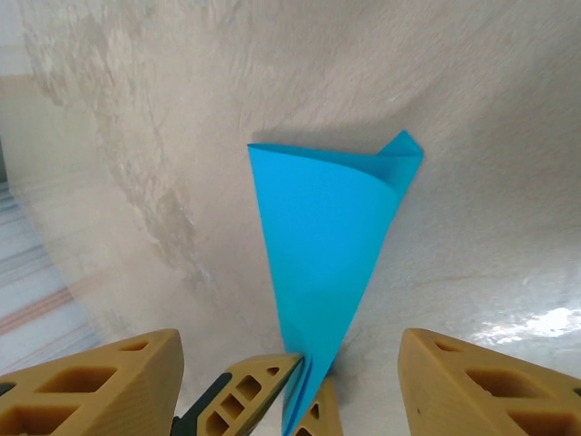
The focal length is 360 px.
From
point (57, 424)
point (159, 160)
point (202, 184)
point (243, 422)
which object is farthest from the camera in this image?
point (159, 160)

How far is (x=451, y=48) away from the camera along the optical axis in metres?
0.104

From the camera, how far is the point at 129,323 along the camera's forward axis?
1.557 ft

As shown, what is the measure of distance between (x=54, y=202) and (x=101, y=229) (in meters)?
0.161

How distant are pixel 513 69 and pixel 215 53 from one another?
0.416 ft

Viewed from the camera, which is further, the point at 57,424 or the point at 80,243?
the point at 80,243

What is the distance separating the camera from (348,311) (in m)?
0.172

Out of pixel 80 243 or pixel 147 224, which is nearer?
pixel 147 224

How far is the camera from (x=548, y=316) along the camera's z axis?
116mm

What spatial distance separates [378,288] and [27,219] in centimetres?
76.9

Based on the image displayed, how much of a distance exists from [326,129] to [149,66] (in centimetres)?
13.1

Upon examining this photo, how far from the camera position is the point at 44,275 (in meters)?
0.701

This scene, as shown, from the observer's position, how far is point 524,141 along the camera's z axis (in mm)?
101

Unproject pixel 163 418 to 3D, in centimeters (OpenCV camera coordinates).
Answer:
(-2.9, 4.6, 8.3)

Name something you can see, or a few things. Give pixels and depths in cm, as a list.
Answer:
- paper (323, 228): 16.2 cm

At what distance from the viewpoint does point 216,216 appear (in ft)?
0.741

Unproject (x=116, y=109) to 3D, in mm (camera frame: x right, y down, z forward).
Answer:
(-128, -80, 262)

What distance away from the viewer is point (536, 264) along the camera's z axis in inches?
4.40
